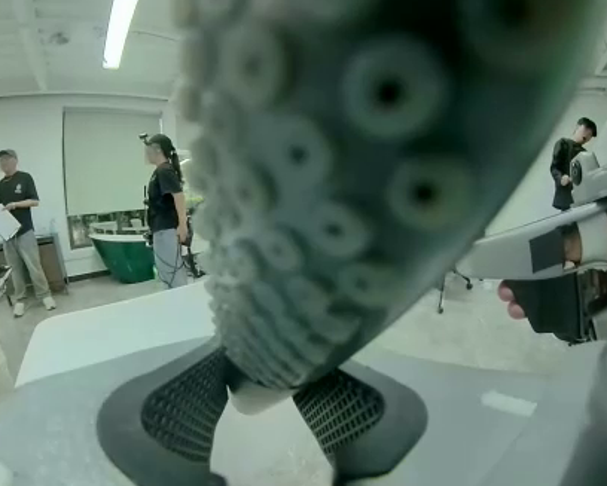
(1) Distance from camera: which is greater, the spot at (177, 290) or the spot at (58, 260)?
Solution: The spot at (58, 260) sits farther back.
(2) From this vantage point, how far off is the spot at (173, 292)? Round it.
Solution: Close to 1.0 meters.
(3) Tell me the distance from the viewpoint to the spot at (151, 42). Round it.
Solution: I'd estimate 1.5 meters.
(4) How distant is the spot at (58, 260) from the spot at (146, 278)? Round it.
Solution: Close to 1.1 meters.
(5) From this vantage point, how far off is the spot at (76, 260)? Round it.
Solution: About 2.1 meters.
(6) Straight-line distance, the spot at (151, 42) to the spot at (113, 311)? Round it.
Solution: Close to 2.7 meters.
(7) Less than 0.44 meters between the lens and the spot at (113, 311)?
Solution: No
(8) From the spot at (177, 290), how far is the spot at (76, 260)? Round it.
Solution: I get 2.6 meters.
